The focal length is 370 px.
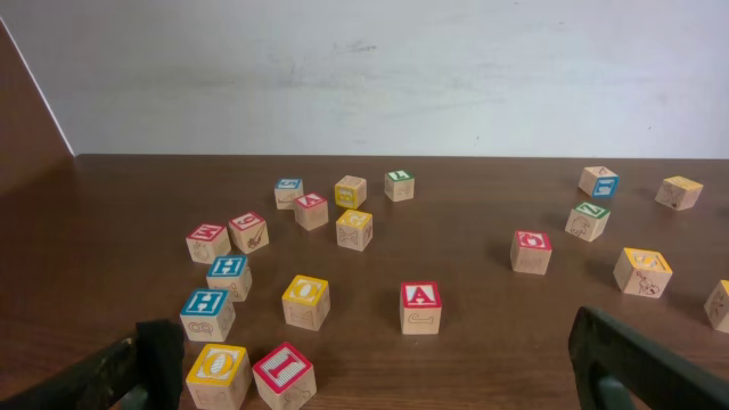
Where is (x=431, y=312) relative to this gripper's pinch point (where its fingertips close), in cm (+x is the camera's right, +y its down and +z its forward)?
(5.3, 5.0, 19.6)

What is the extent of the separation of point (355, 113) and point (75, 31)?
1.461 ft

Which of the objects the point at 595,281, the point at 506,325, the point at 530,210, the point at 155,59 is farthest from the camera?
the point at 155,59

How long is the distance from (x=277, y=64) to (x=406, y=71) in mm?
197

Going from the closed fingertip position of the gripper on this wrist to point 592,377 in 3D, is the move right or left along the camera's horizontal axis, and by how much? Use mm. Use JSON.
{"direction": "right", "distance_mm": 51}

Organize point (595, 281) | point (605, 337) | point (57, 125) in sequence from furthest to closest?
point (57, 125) → point (595, 281) → point (605, 337)

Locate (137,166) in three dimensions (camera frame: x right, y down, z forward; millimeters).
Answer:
(-376, -65, 605)

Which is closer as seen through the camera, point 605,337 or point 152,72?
point 605,337

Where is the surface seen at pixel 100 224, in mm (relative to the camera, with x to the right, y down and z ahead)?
(-329, 24, 456)

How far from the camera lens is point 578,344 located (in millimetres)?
85

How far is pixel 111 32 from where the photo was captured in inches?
21.89

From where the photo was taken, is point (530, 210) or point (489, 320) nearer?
point (489, 320)

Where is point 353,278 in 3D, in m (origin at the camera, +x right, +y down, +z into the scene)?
(-0.012, 0.071, 0.365)

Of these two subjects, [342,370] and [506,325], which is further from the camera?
[506,325]

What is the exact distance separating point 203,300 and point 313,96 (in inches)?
15.13

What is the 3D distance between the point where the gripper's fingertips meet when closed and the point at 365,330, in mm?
225

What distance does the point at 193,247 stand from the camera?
1.252ft

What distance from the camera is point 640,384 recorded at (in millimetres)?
66

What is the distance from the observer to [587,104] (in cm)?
56.7

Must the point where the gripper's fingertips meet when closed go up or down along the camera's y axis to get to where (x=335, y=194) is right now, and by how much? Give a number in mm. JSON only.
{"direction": "up", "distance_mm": 49}

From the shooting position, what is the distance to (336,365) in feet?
0.922

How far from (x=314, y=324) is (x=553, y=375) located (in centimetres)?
18.5

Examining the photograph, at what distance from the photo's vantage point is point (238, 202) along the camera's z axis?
19.61 inches

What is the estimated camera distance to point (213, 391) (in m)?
0.238

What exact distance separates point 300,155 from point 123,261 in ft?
1.055

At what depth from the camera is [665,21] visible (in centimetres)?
50.3

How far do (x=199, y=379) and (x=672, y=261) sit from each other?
0.453 meters
